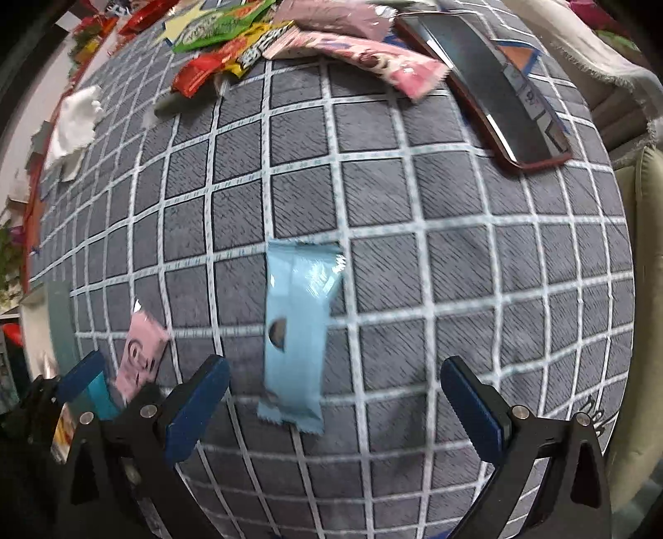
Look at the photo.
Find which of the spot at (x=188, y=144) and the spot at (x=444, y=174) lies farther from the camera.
The spot at (x=188, y=144)
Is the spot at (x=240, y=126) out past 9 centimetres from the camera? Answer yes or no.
Yes
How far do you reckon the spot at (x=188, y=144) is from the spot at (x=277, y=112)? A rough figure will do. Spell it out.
Eight centimetres
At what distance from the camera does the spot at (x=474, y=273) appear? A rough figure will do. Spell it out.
Fourteen centimetres
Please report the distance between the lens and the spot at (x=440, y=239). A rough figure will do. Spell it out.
Fifteen centimetres
